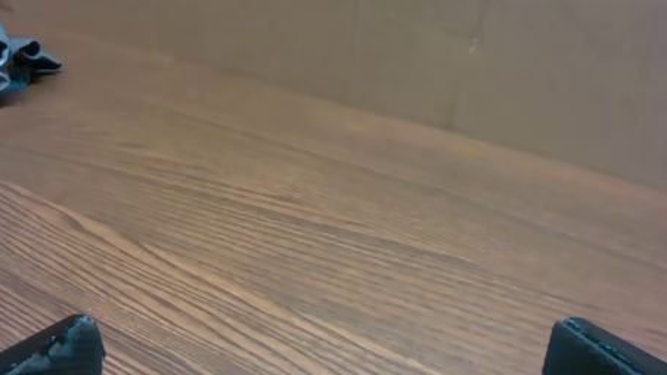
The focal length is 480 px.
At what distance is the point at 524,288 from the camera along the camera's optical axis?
0.39 m

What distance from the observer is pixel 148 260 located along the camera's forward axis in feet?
1.18

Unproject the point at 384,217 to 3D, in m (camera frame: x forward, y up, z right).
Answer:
(0.445, -0.028, 0.047)

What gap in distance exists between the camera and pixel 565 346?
0.299 feet

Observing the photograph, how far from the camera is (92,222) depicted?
0.39 metres

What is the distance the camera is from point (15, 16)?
835 mm

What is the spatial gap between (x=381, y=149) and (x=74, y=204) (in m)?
0.32

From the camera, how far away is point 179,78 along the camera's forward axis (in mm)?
678

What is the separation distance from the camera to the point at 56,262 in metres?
0.35

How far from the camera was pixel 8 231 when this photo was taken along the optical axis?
36.8cm

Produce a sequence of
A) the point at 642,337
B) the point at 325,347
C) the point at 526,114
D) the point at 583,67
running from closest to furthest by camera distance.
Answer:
1. the point at 325,347
2. the point at 642,337
3. the point at 583,67
4. the point at 526,114

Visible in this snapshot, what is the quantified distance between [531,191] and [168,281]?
14.95 inches

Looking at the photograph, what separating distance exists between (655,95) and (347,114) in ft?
1.15

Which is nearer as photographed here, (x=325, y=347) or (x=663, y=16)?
(x=325, y=347)

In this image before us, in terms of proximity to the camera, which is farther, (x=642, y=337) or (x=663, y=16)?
(x=663, y=16)

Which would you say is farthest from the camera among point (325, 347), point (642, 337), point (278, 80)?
point (278, 80)

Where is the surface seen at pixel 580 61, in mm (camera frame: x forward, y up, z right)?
(528, 140, 274)

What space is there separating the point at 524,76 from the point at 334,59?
24.2cm

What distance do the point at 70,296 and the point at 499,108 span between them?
1.630 feet

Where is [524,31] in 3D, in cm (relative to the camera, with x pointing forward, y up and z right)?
(53.6, 17.6, 21.6)

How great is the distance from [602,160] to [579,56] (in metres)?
0.13

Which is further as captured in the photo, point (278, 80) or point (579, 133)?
point (278, 80)

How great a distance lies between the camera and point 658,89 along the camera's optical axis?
511 mm
